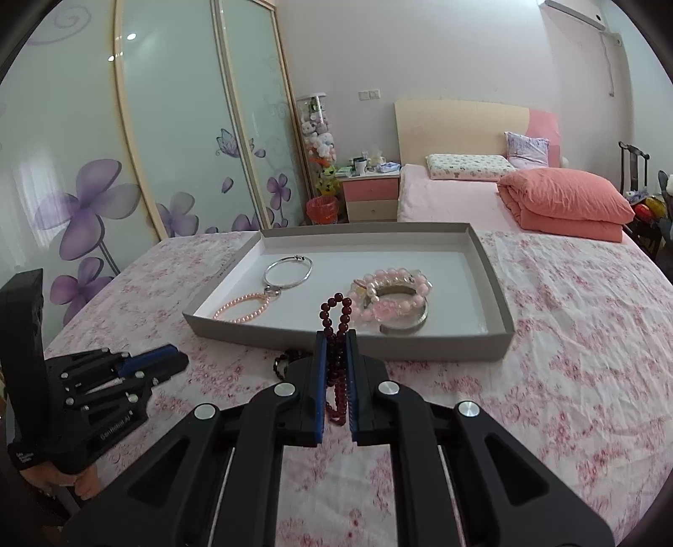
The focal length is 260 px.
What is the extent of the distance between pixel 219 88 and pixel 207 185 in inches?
25.14

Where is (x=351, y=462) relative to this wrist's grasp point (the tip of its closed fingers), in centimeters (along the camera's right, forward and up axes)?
(0.9, 1.0, -9.0)

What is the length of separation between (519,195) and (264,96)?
1.80m

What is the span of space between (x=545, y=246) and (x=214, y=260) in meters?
0.55

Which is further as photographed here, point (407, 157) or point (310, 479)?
point (407, 157)

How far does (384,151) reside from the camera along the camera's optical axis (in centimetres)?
203.0

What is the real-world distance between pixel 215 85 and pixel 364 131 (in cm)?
129.1

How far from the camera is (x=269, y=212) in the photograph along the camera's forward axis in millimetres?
1770

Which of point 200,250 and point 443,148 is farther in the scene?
point 443,148

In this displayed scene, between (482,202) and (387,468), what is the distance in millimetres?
1404

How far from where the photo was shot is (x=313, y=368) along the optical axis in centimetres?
8.6

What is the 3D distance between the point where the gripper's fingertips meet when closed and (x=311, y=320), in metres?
0.14

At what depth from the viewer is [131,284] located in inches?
16.36

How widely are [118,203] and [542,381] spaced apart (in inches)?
46.23

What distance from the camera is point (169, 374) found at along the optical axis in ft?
0.52

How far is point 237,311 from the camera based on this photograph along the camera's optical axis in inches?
11.58

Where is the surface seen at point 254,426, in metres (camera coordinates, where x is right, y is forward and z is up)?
(-0.021, 0.056, -0.040)

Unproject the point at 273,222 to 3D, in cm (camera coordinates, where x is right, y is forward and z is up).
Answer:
(-45.6, 182.4, 36.8)

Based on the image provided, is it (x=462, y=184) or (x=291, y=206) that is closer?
(x=462, y=184)

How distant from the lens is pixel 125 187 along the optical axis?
710 millimetres

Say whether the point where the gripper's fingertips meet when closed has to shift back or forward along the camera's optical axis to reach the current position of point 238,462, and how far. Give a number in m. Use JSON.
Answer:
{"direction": "back", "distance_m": 0.085}

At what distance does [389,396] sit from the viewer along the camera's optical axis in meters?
0.07

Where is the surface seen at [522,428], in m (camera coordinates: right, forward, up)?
(0.134, 0.125, -0.111)

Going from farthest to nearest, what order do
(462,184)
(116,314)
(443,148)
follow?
(443,148) → (462,184) → (116,314)

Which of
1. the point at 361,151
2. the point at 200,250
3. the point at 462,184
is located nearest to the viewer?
the point at 200,250

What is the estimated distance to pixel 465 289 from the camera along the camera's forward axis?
262mm

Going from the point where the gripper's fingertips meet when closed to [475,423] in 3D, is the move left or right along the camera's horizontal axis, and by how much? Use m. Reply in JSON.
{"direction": "right", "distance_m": 0.036}
